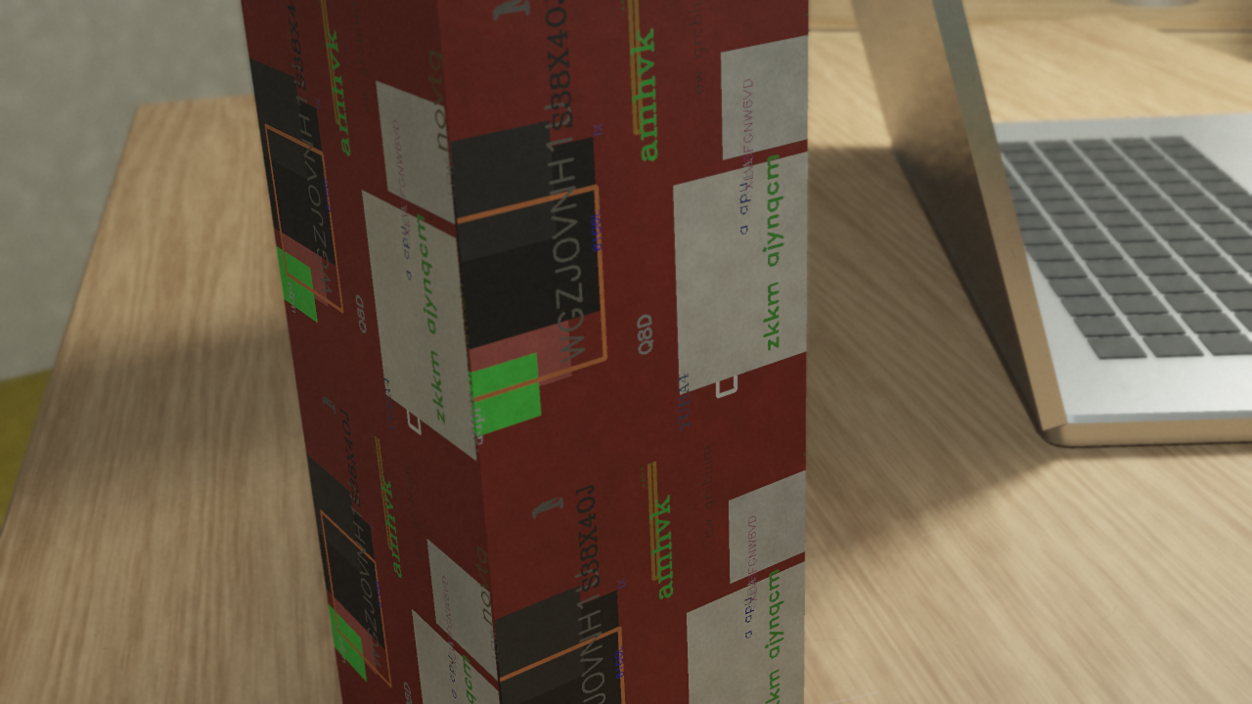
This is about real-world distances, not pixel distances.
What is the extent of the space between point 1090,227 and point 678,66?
437mm

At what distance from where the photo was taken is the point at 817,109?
0.867 metres

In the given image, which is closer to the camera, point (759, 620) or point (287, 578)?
point (759, 620)

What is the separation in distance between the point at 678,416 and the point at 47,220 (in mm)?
2701

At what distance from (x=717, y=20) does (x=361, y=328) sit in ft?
0.264

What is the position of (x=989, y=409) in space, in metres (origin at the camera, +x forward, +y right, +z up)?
(0.499, 0.122, -0.019)

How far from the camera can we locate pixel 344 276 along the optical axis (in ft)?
0.839

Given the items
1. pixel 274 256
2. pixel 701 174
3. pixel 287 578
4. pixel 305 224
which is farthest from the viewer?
pixel 274 256

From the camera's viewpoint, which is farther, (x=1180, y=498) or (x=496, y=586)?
(x=1180, y=498)

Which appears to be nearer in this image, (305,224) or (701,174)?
(701,174)

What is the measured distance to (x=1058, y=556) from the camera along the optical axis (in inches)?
16.27

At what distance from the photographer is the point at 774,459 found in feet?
0.877

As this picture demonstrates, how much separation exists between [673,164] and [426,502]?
0.071 m

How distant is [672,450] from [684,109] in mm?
58

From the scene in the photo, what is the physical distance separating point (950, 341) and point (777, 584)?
29.2 cm

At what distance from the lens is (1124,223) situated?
0.624 metres

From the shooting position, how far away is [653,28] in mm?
223

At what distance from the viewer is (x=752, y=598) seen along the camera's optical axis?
27.6cm

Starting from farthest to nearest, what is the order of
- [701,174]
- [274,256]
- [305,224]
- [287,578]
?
[274,256] → [287,578] → [305,224] → [701,174]

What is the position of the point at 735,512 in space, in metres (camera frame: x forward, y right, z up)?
(0.266, 0.019, -0.029)

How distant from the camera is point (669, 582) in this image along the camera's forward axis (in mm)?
262

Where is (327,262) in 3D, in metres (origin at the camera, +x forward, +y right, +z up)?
(0.261, -0.052, 0.016)

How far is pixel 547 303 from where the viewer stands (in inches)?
8.96
